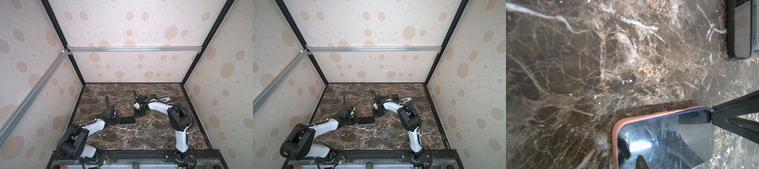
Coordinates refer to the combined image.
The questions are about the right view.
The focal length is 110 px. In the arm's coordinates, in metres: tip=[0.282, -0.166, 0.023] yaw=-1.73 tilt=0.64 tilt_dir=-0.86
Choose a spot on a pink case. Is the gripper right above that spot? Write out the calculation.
Pink case: pixel (615, 137)
Where the gripper would land: (619, 161)
Error right in the picture ≈ -0.003 m
Error up in the picture ≈ 0.019 m
Picture right, in the arm's axes = (cos(yaw), sin(yaw)) = (cos(-1.73), sin(-1.73)) = (-0.159, -0.987)
Picture up, in the arm's axes = (-sin(yaw), cos(yaw)) = (0.987, -0.159)
Move = error right × picture right + error up × picture up = -0.003 × (-0.159, -0.987) + 0.019 × (0.987, -0.159) = (0.019, 0.000) m
Target = tip + move = (0.282, -0.166) + (0.019, 0.000) = (0.301, -0.166) m
Distance to move = √(0.019² + 0.000²) = 0.019 m
Lined up (within 0.02 m)? 0.019 < 0.02, so yes
